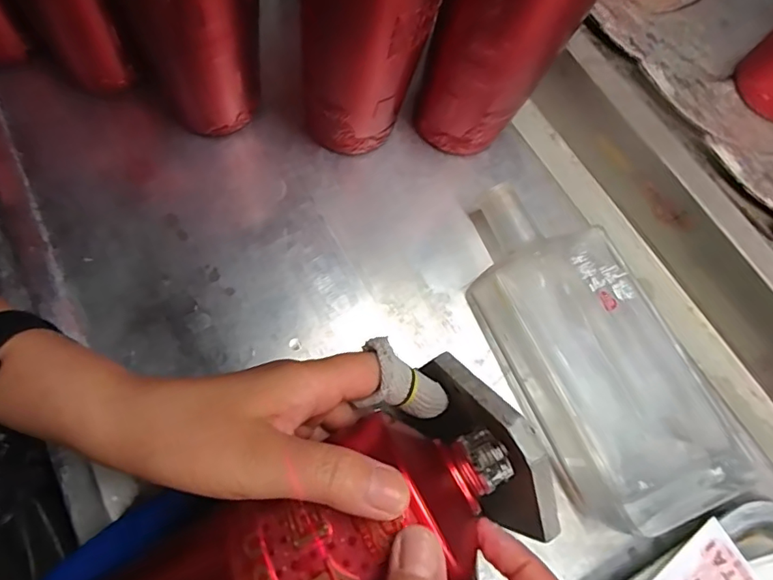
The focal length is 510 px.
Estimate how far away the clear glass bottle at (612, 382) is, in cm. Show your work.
Opposite edges: (495, 186), (692, 521)
Actual size ≈ 25.6 cm
Size in the image = √((692 - 495)² + (521 - 186)²) = 389 px
Distance = focal length × actual size / size in the image = 510 × 25.6 / 389 = 33.6 cm
